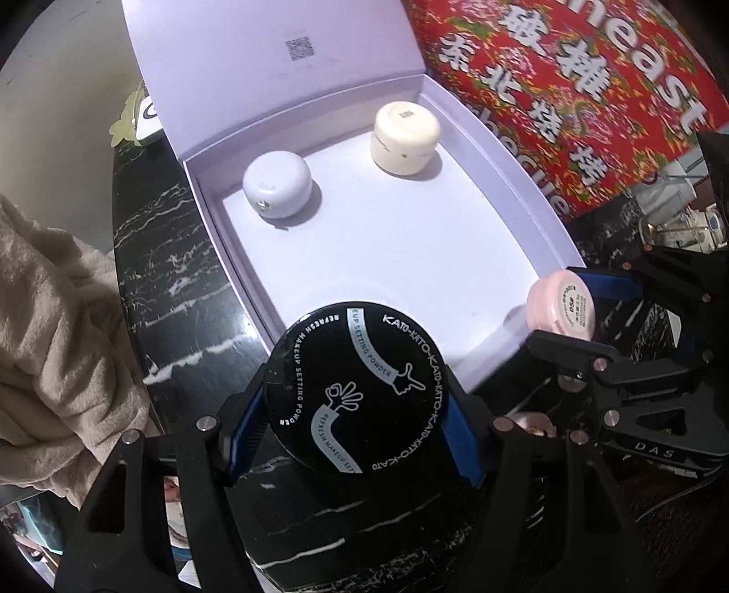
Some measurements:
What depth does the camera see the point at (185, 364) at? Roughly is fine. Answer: Approx. 0.18 m
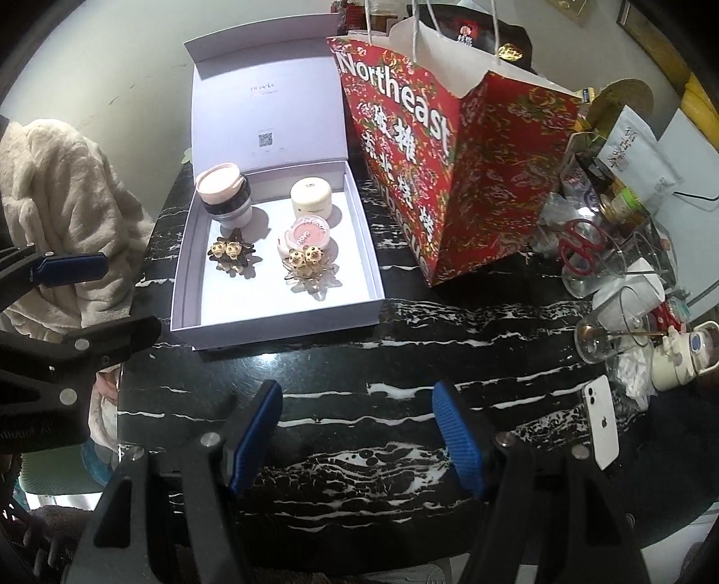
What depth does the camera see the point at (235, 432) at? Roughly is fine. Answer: Approx. 0.08 m
